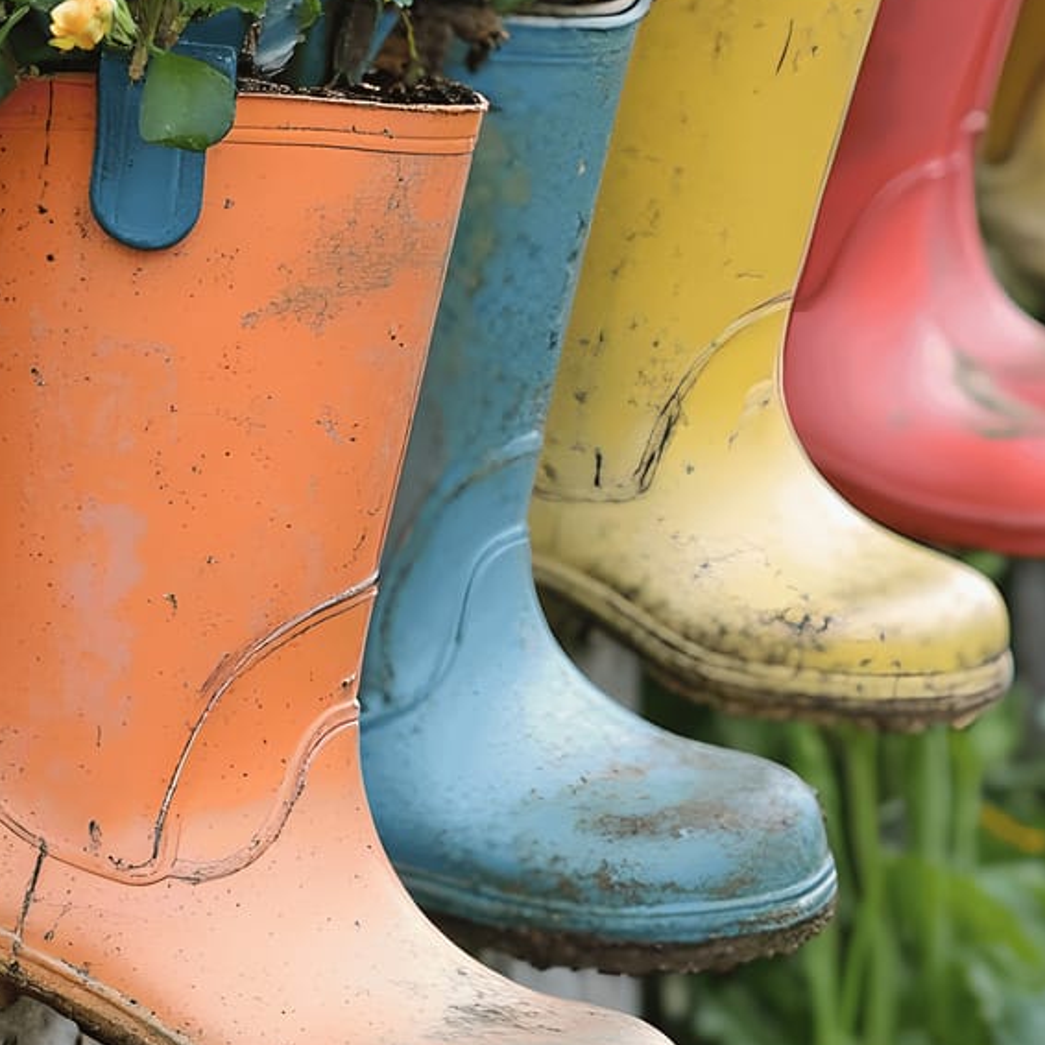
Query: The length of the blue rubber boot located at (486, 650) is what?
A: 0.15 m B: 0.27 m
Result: B: 0.27 m
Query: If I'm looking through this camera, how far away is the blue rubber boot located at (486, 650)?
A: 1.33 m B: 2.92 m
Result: A: 1.33 m
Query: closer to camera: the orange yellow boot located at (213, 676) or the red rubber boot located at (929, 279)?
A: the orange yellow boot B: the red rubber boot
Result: A: the orange yellow boot
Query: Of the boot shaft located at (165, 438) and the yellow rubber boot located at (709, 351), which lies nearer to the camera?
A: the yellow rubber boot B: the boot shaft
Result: B: the boot shaft
